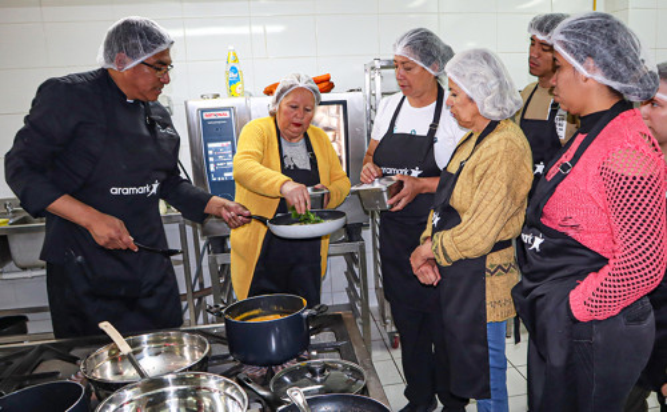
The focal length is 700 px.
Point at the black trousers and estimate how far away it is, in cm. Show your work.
Pixel: (424, 358)
Opposite edges: (408, 307), (444, 410)
Apparent size = √((444 - 408)² + (410 - 307)²) = 109 px
Actual size ≈ 43.0 cm
Depth = focal length · actual size / apparent size = 700 · 43.0 / 109 = 276.1 cm
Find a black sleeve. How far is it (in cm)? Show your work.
Pixel: (54, 144)
Opposite edges: (27, 210), (79, 87)
Apparent size = √((79 - 27)² + (210 - 87)²) = 134 px
Actual size ≈ 39.8 cm
Depth = focal length · actual size / apparent size = 700 · 39.8 / 134 = 207.9 cm
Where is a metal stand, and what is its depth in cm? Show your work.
Pixel: (335, 250)
Opposite edges: (208, 271), (367, 282)
Apparent size = √((367 - 208)² + (282 - 271)²) = 159 px
Actual size ≈ 77.7 cm
Depth = focal length · actual size / apparent size = 700 · 77.7 / 159 = 342.1 cm
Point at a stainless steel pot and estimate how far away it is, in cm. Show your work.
Pixel: (179, 395)
Opposite edges: (98, 407), (244, 392)
Apparent size = √((244 - 98)² + (407 - 392)²) = 147 px
Actual size ≈ 30.6 cm
Depth = focal length · actual size / apparent size = 700 · 30.6 / 147 = 145.7 cm
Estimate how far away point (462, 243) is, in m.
2.11
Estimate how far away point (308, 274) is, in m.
2.91
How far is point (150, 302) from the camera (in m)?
2.18
